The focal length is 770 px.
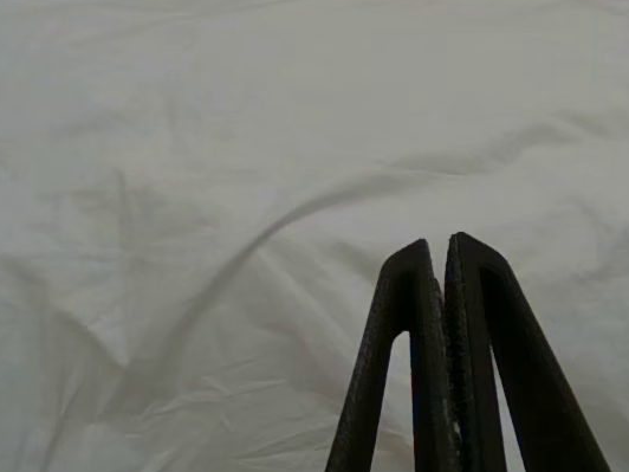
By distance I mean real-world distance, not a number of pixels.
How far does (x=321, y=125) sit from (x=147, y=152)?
0.328 feet

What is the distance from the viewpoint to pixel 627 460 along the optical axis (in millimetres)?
436

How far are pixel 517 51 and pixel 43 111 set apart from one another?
288mm

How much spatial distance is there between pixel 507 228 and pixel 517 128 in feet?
0.206

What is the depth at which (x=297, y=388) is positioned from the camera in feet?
1.443

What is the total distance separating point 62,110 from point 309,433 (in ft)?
0.792

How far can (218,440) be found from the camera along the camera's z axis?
46.9cm

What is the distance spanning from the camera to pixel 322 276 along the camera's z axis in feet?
1.374

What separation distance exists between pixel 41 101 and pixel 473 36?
0.265m

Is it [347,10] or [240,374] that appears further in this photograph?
[347,10]

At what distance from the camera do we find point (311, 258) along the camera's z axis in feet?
1.377

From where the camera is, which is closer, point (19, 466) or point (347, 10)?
point (19, 466)

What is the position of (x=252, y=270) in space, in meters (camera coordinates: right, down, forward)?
(-0.033, 0.019, 0.426)

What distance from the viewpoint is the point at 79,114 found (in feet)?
1.562

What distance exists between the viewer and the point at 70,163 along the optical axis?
46.1 cm

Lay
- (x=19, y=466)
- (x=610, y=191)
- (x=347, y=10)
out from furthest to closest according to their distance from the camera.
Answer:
1. (x=347, y=10)
2. (x=19, y=466)
3. (x=610, y=191)

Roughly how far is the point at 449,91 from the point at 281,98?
0.321 ft

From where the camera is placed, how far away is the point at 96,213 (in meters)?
0.448

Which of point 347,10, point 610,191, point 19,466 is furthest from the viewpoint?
point 347,10

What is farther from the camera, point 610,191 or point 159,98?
point 159,98

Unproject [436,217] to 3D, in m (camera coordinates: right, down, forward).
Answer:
(0.067, -0.010, 0.421)

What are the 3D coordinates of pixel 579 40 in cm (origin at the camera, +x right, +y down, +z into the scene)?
(16.6, -12.1, 48.1)

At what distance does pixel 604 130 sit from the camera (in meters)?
0.442
